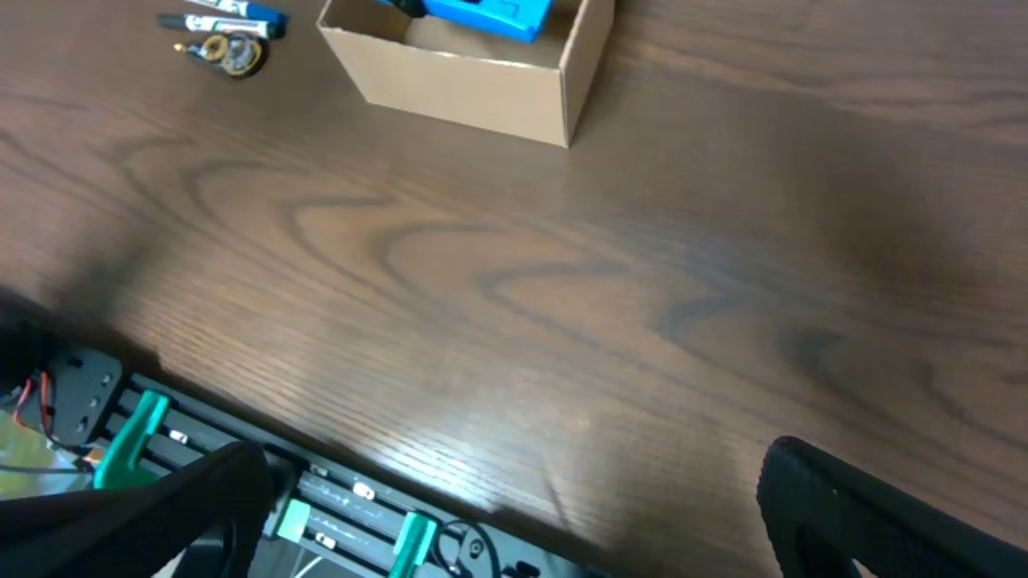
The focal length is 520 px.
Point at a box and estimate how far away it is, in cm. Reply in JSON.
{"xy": [444, 71], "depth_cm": 38.2}
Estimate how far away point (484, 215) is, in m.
0.43
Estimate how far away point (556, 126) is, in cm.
40.5
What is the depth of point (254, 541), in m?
0.09
